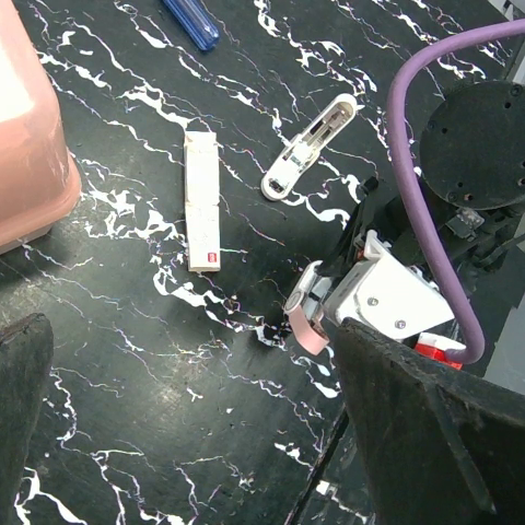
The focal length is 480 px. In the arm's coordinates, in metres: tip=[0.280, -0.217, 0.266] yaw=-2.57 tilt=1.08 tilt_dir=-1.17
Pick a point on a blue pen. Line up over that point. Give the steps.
Blue pen: at (206, 43)
Spot straight below the gripper: (98, 339)
Offset right in the picture ~ 0.086 m
Offset up in the picture ~ 0.276 m
Picture right, in the arm's axes = (cos(yaw), sin(yaw)) = (cos(-2.57), sin(-2.57)) = (-0.841, -0.541)
Picture up, in the arm's axes = (-sin(yaw), cos(yaw)) = (0.541, -0.841)
Move = offset right * picture right + offset up * picture up = 0.086 * (-0.841, -0.541) + 0.276 * (0.541, -0.841) = (0.077, -0.279) m
New position = tip + move = (0.280, -0.217) + (0.077, -0.279) = (0.357, -0.496) m
Distance to move = sqrt(0.077**2 + (-0.279)**2) = 0.289 m
Lined up already (within 0.02 m)? 0.289 >= 0.02, so no
